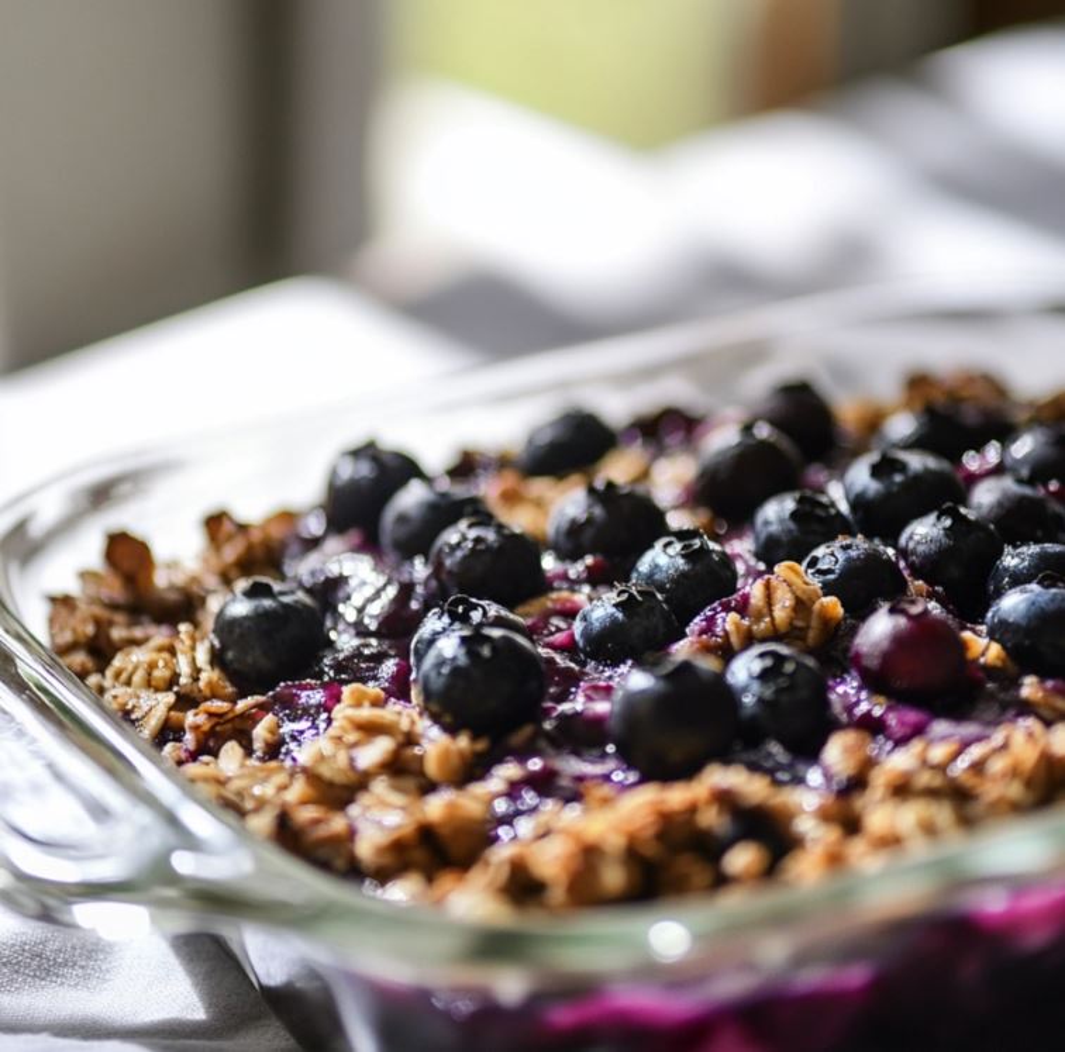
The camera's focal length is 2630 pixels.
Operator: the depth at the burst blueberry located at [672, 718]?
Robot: Around 10.1 in
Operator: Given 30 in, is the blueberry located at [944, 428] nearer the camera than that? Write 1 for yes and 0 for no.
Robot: 1
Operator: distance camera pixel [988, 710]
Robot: Around 10.4 in
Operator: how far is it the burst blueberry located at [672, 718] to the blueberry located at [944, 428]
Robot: Around 3.6 in
